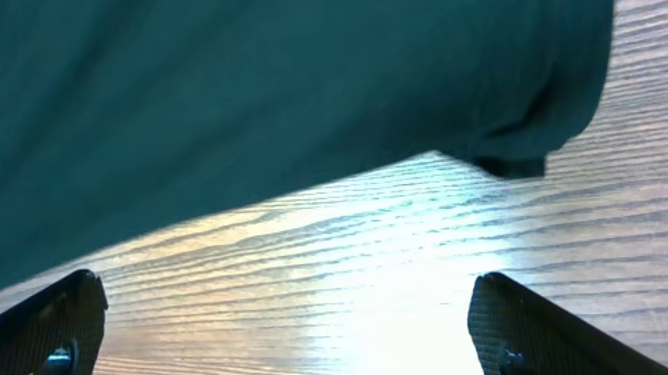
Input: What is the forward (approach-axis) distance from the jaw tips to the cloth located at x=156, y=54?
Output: 0.192 meters.
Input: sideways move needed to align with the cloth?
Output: 0.079 meters left.
